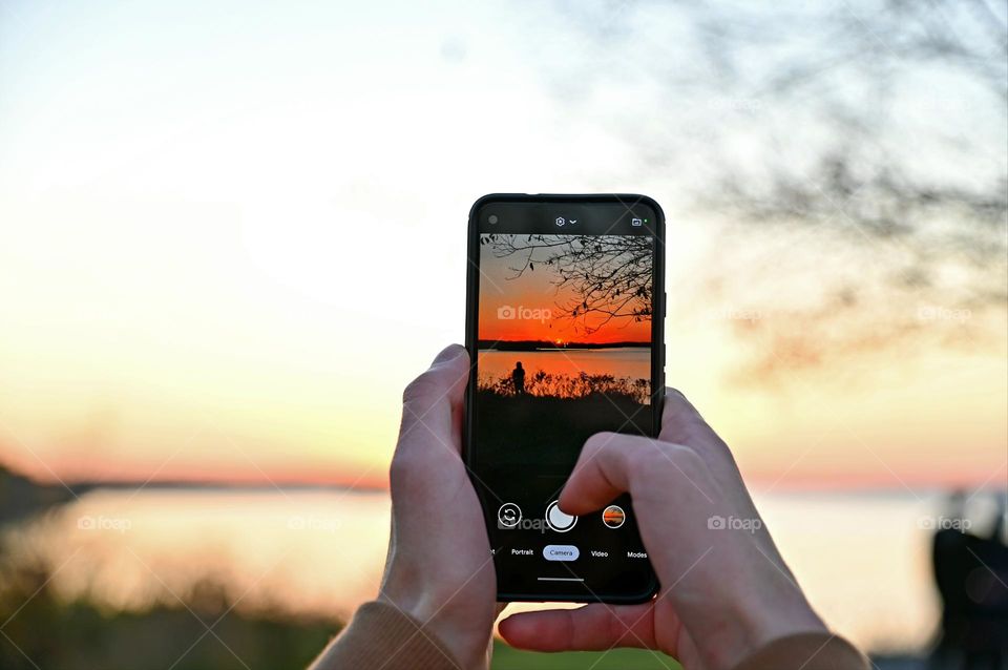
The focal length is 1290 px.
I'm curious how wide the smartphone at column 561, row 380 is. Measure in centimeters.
6.7 centimeters.
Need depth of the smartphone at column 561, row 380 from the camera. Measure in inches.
17.7 inches.
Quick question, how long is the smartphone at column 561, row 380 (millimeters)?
140 millimeters.
